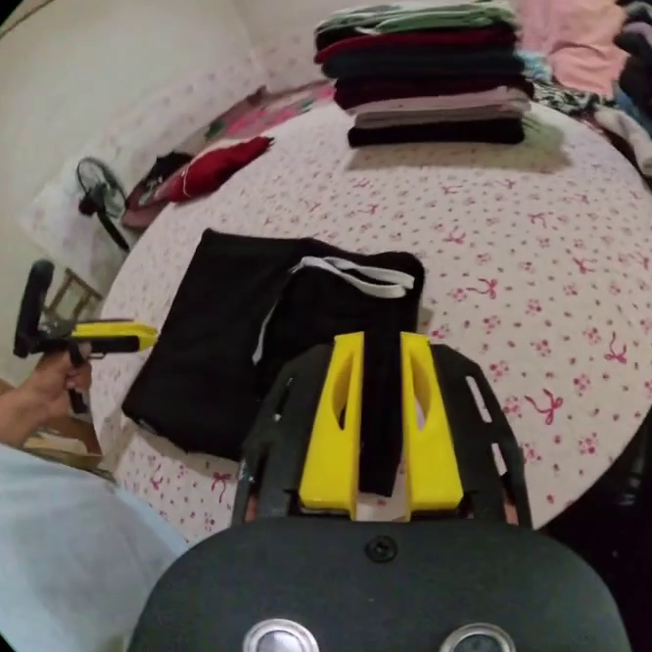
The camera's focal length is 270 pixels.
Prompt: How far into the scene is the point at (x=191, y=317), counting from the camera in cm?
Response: Estimated at 41 centimetres.

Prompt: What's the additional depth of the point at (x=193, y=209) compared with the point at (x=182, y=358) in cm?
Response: It's 41 centimetres deeper.

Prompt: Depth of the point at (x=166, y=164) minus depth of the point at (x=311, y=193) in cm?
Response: Something like 125 centimetres.

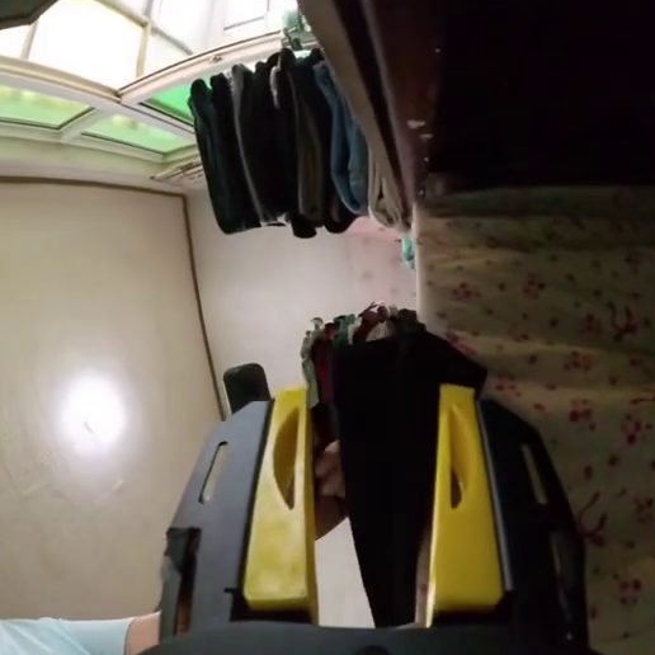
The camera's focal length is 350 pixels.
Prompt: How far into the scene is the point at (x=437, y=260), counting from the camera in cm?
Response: Estimated at 37 centimetres.

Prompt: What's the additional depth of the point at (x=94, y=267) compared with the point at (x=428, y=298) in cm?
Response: It's 161 centimetres deeper.

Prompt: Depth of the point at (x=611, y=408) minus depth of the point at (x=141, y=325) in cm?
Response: Something like -205 centimetres.

